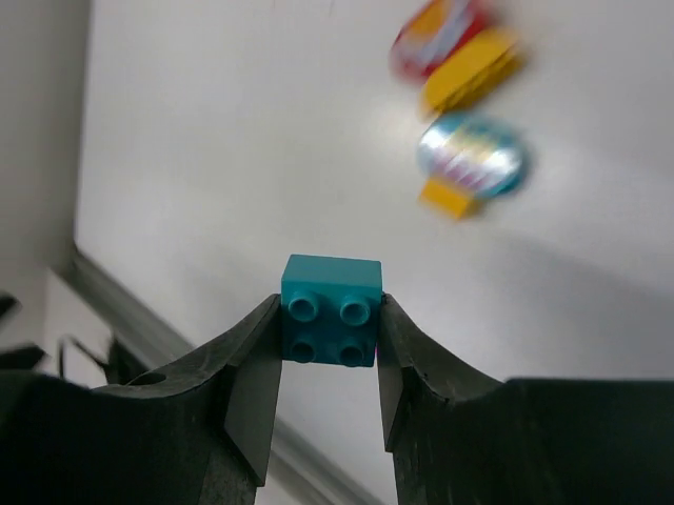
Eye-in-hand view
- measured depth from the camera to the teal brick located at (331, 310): 132 millimetres
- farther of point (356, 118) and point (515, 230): Point (356, 118)
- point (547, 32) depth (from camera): 242 millimetres
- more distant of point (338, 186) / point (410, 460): Point (338, 186)
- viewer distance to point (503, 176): 238 millimetres
